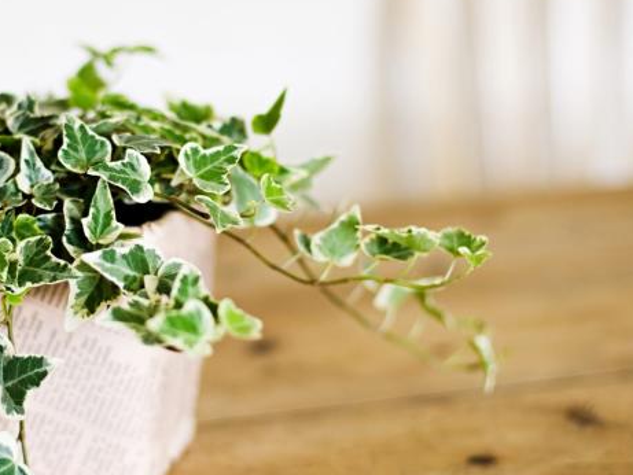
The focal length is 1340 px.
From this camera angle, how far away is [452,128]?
169cm

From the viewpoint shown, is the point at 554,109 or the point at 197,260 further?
the point at 554,109

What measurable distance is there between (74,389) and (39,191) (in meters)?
0.12

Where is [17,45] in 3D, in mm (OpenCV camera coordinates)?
(-368, -236, 1644)

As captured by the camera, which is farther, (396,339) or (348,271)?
(348,271)

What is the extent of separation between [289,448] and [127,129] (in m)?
0.25

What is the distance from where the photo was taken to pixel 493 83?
66.9 inches

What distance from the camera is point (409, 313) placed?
43.2 inches

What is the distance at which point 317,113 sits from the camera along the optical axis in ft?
5.90

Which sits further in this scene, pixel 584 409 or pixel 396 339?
pixel 584 409

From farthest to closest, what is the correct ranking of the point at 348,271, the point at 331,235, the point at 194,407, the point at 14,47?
the point at 14,47 → the point at 348,271 → the point at 194,407 → the point at 331,235

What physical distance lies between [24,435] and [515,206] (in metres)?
0.71

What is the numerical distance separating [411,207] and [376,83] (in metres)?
0.50

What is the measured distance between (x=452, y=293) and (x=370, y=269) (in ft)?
1.35

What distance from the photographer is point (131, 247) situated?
0.68 m

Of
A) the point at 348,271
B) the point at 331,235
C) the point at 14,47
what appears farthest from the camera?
the point at 14,47

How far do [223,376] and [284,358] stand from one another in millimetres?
56

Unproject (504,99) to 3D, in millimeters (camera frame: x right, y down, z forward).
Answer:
(234, -172, 1705)

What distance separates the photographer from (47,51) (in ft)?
5.44

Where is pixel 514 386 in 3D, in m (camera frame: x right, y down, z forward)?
(0.14, 0.11, 0.98)

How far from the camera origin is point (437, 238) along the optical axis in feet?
2.42

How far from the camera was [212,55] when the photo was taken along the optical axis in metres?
1.74

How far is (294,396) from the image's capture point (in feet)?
3.19
